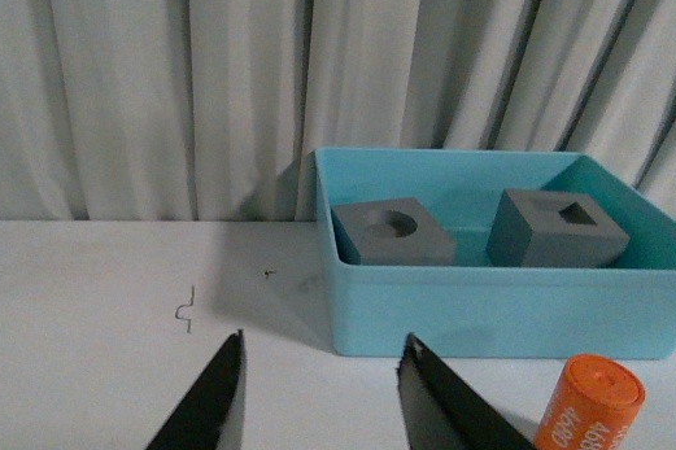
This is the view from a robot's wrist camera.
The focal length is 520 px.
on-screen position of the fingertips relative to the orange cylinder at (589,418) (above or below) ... above
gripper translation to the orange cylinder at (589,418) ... 19 centimetres right, 19 centimetres down, 14 centimetres forward
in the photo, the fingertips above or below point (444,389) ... above
